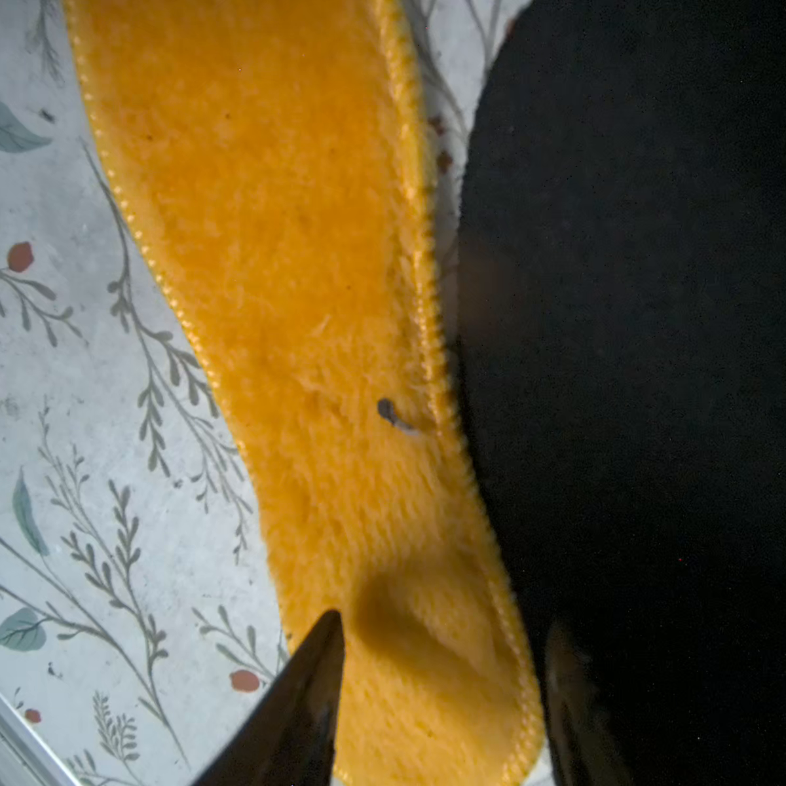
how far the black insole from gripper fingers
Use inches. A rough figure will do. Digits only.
3
